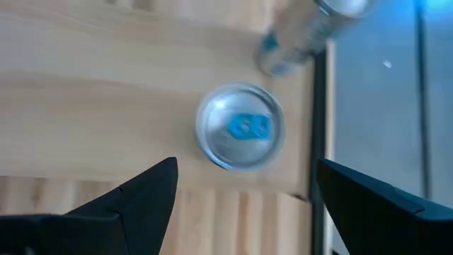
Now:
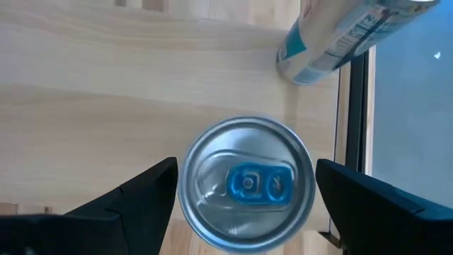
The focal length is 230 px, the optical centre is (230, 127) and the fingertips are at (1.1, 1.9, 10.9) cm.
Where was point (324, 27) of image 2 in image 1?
[292, 30]
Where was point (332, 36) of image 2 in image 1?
[297, 37]
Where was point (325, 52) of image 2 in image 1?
[292, 49]
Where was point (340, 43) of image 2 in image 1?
[303, 42]
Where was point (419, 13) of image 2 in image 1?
[349, 23]
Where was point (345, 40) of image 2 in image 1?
[306, 39]
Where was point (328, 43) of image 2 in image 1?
[295, 42]
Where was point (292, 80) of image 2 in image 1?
[268, 72]
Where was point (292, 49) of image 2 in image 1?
[268, 47]
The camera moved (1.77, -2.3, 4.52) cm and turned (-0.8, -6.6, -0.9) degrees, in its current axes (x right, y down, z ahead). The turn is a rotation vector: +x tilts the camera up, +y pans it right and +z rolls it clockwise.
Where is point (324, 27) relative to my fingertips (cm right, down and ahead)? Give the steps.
Same point in image 1: (292, 30)
Lens distortion: small
Without the rotation = (292, 30) rotated by (0.8, 6.6, 0.9) degrees = (324, 23)
Parallax in y = 23 - 27 = -4 px, too small to triangulate
Estimated depth ≈ 14.0 cm
Right of the camera = (x - centre x) * depth / focal length = (324 - 230) * 14.0 / 230 = 5.7 cm
Down from the camera = (y - centre y) * depth / focal length = (27 - 127) * 14.0 / 230 = -6.1 cm
Offset = (right, down, depth) - fingertips = (5.7, -6.1, 14.0) - (1.1, 1.9, 10.9) = (4.6, -8.0, 3.1) cm
Would the fingertips close on that exact spot? no
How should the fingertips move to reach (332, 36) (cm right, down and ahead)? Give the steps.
Same point in image 1: (297, 37)
Lens distortion: small
Without the rotation = (297, 37) rotated by (0.8, 6.6, 0.9) degrees = (329, 31)
Parallax in y = 31 - 36 = -5 px, too small to triangulate
Estimated depth ≈ 14.0 cm
Right of the camera = (x - centre x) * depth / focal length = (332 - 230) * 14.0 / 230 = 6.2 cm
Down from the camera = (y - centre y) * depth / focal length = (36 - 127) * 14.0 / 230 = -5.5 cm
Offset = (right, down, depth) - fingertips = (6.2, -5.5, 14.0) - (1.1, 1.9, 10.9) = (5.1, -7.4, 3.1) cm
Would the fingertips close on that exact spot? no
